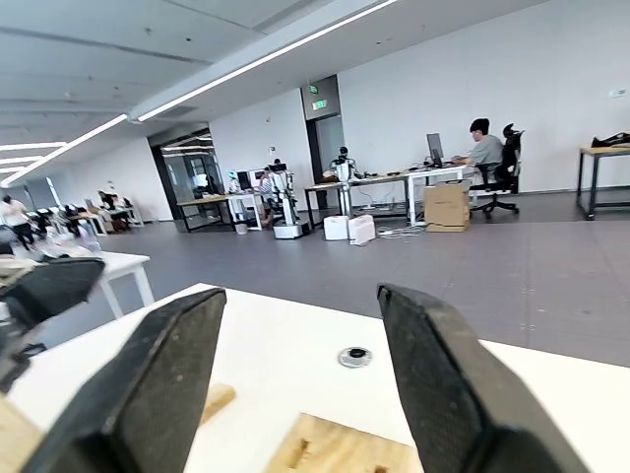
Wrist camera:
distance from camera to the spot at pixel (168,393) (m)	0.064
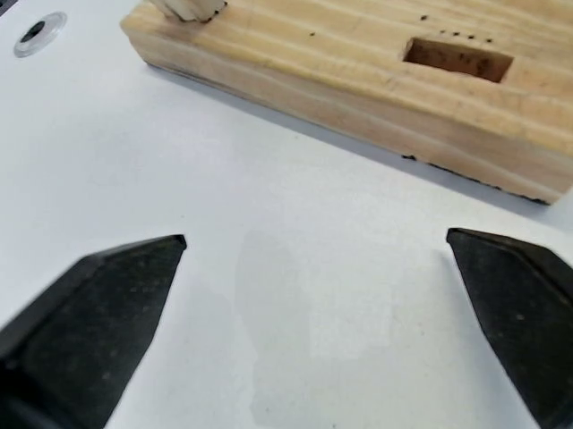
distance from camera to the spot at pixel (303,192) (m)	0.130
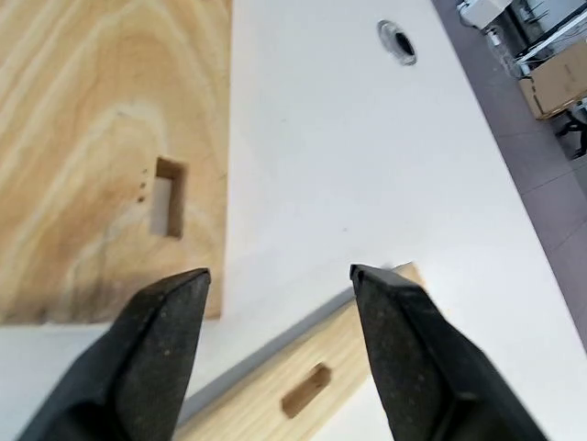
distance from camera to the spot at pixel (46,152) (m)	0.095
